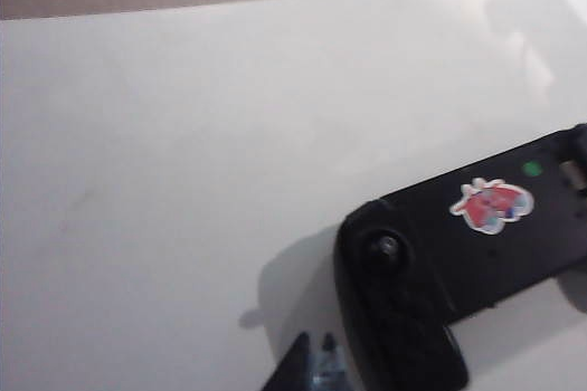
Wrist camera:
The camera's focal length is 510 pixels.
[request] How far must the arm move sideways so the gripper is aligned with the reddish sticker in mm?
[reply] Right by 86 millimeters.
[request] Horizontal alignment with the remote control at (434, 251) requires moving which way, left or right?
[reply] Right.
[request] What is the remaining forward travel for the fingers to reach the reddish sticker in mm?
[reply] 188 millimeters.
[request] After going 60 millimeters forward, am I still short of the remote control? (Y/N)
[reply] Y.
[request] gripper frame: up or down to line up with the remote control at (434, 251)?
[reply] Down.
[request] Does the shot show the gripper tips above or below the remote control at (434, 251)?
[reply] Below.
